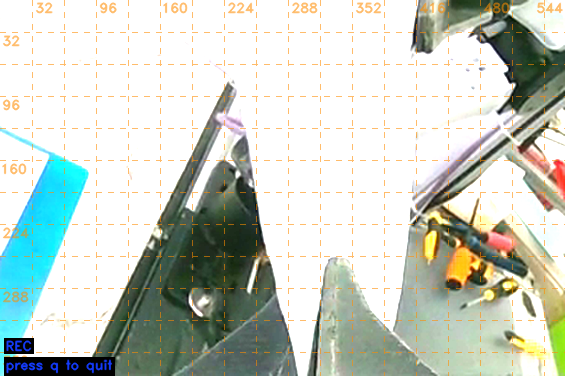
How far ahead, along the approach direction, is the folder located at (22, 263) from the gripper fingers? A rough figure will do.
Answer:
17 cm
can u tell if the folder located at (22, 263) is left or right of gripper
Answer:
left
